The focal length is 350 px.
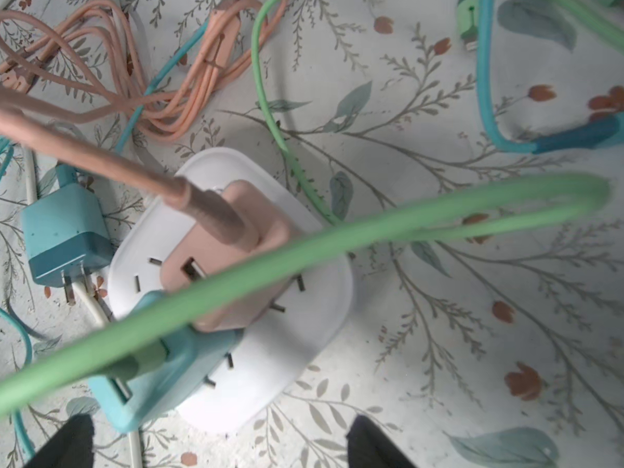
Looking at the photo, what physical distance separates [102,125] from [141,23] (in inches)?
2.62

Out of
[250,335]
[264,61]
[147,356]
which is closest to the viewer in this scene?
[147,356]

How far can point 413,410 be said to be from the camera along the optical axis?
0.519 feet

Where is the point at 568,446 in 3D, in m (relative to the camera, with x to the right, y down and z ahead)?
(0.086, 0.070, 0.151)

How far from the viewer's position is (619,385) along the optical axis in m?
0.151

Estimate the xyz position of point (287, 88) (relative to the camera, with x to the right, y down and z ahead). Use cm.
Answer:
(-1.4, -7.1, 18.4)

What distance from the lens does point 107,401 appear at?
9.8 centimetres

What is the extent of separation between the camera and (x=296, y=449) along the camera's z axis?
16.1 cm

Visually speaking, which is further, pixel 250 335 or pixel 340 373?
pixel 340 373

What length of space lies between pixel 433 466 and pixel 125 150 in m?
0.212

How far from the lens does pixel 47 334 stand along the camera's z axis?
189 millimetres

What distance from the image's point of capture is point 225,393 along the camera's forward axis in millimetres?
140

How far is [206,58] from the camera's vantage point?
160mm

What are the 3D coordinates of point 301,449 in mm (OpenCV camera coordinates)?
(-6, 91, 161)

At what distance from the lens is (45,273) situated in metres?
0.160

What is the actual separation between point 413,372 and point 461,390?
0.056 ft

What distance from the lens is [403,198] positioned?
169mm

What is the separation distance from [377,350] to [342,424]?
0.034m

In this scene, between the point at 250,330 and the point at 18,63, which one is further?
the point at 18,63

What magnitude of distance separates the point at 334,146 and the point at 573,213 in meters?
0.091

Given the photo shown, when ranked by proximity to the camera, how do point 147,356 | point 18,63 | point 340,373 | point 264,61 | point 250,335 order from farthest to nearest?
point 18,63 → point 264,61 → point 340,373 → point 250,335 → point 147,356

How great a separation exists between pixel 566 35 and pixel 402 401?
0.496 feet

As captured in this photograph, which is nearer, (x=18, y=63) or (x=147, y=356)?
(x=147, y=356)
